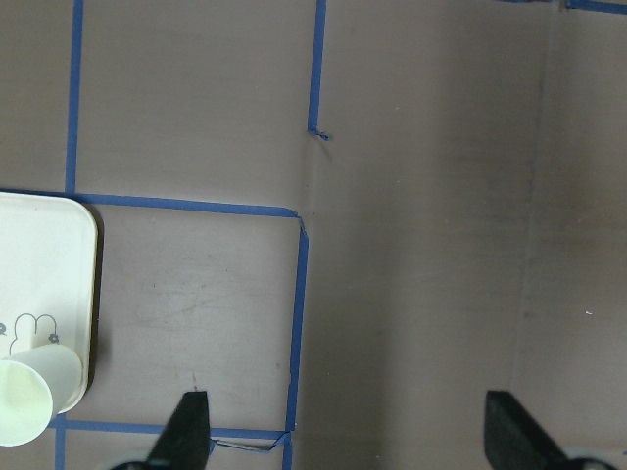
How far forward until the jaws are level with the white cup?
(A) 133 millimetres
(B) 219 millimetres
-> (B)
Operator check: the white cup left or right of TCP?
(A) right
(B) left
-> (B)
